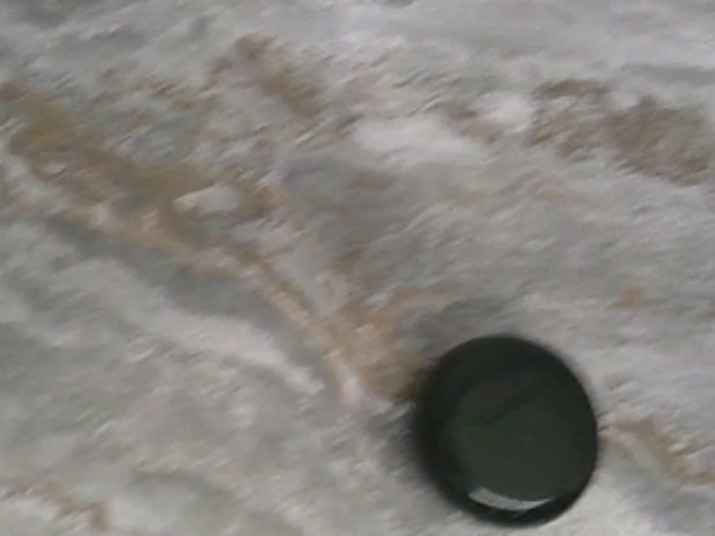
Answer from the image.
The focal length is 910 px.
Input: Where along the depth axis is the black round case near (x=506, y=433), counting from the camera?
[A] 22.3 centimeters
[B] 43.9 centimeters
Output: [A] 22.3 centimeters
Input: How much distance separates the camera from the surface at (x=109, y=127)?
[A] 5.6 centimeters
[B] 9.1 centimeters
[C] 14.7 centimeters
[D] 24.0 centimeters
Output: [D] 24.0 centimeters
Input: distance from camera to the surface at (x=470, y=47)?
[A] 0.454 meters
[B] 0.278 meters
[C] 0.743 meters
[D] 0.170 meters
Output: [B] 0.278 meters
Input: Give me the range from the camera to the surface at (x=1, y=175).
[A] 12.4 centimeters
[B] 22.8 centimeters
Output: [B] 22.8 centimeters
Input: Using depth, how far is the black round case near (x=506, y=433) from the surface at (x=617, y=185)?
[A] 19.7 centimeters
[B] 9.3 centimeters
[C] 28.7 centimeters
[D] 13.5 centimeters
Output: [B] 9.3 centimeters
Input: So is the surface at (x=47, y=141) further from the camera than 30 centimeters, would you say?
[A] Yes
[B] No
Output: [B] No
